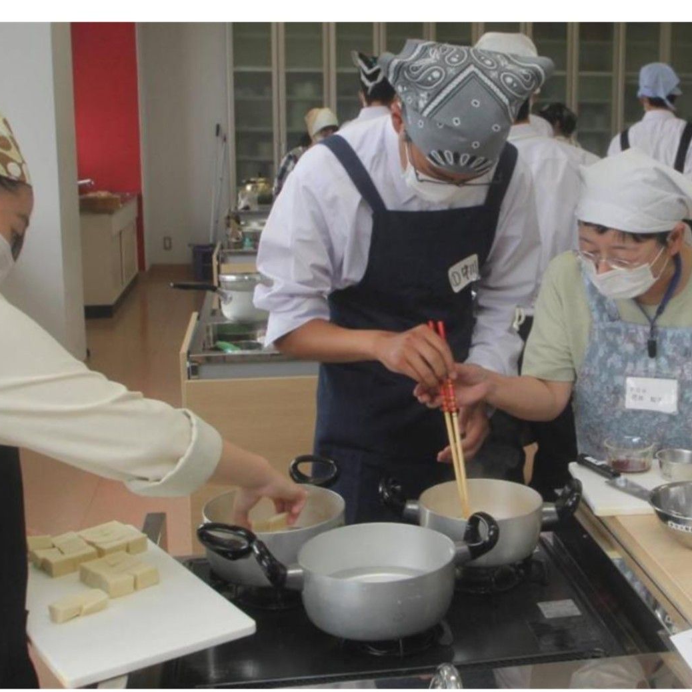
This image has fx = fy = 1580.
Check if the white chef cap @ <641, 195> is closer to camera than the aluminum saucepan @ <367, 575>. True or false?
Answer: false
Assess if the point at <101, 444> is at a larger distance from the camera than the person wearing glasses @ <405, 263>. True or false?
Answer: false
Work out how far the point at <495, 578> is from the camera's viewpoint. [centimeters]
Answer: 220.2 cm
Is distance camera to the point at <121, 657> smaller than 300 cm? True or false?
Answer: true
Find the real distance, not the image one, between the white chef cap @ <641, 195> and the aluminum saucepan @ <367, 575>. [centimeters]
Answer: 84.7 cm
